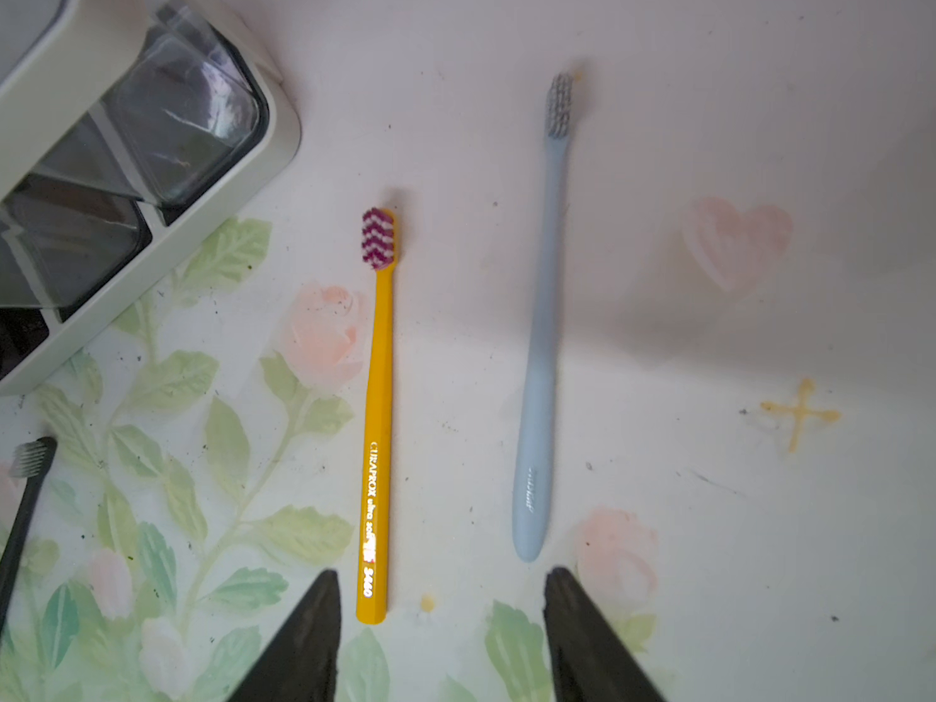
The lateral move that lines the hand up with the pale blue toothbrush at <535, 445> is 3.9 cm to the right.
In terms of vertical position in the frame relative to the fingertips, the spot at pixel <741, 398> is further up.
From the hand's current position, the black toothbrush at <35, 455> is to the left.
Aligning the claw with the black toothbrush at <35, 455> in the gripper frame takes 23.8 cm to the left and 7.5 cm down.
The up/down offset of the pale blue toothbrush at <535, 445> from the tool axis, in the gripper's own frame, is 3.1 cm down.
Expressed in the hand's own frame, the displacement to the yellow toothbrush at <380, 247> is 2.8 cm to the left, 4.2 cm up and 11.3 cm forward.
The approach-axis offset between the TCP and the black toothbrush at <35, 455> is 12.8 cm.
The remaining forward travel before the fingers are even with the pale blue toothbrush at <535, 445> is 8.5 cm.
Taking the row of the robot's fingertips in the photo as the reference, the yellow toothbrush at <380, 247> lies above it.
